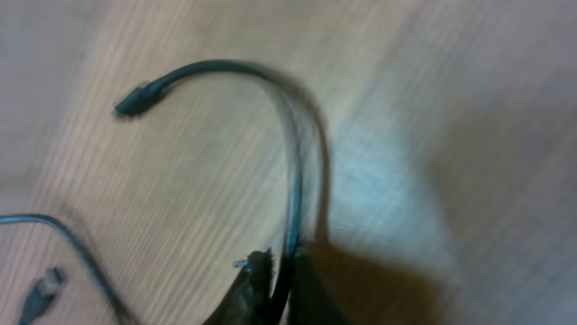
[INFO] depth to the plug at pixel (47, 287) (mm): 181
[INFO] lateral and vertical TCP move to the plug at pixel (47, 287) (mm; positive means right and up): (-149, -76)
